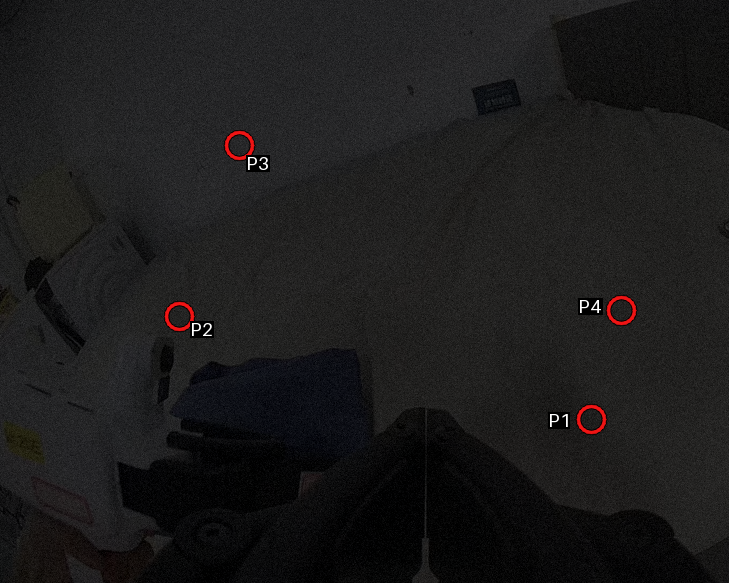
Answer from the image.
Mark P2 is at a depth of 55.7 cm.
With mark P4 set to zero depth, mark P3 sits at 97.5 cm.
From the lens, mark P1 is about 14.2 cm away.
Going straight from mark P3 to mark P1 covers 141.0 cm.
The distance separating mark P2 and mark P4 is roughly 69.3 cm.
